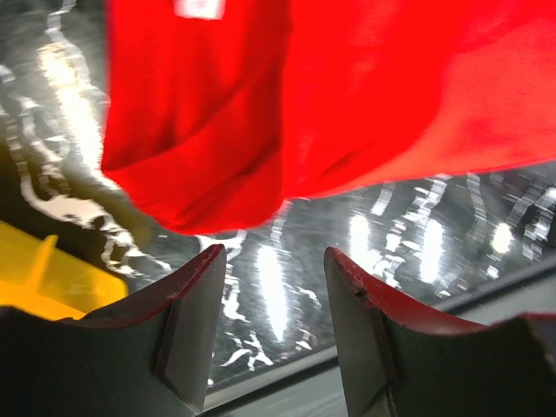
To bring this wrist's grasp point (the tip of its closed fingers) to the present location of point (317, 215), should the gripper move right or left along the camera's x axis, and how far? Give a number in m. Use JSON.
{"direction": "right", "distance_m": 0.026}

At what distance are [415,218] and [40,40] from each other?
0.23 metres

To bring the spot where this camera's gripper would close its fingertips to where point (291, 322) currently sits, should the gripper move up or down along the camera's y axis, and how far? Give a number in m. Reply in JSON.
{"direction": "down", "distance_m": 0.065}

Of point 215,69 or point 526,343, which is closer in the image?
point 526,343

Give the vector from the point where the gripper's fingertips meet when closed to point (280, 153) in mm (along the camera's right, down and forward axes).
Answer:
(2, -47, 12)

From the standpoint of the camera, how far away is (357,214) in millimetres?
222

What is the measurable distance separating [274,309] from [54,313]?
0.482ft

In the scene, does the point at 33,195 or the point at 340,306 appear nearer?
the point at 340,306

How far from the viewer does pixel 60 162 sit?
0.15 metres

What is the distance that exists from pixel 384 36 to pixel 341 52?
0.02 metres

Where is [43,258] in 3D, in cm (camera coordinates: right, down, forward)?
(-9.6, 1.9, 13.7)

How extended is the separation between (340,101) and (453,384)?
0.14 m

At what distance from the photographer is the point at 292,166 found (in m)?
0.16

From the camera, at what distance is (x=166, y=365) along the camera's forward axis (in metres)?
0.08

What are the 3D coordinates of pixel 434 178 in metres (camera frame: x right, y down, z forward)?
(0.106, -0.023, 0.229)

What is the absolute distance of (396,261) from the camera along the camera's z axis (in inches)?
10.27

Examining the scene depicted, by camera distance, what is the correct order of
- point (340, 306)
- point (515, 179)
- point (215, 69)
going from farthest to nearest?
point (515, 179) > point (215, 69) > point (340, 306)

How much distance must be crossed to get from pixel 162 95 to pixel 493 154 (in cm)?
20.8

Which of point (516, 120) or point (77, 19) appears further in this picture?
point (516, 120)

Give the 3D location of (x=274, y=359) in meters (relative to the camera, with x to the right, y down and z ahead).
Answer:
(-0.004, 0.119, 0.272)

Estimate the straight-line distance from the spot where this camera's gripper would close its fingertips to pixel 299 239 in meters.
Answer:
0.07

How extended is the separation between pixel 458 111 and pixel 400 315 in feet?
0.53

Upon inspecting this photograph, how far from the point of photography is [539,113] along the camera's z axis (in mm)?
219

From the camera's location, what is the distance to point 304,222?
210mm

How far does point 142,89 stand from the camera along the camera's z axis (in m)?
0.14

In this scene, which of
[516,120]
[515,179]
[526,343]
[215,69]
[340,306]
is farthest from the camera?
[515,179]

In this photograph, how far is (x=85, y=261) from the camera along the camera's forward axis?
0.17 m
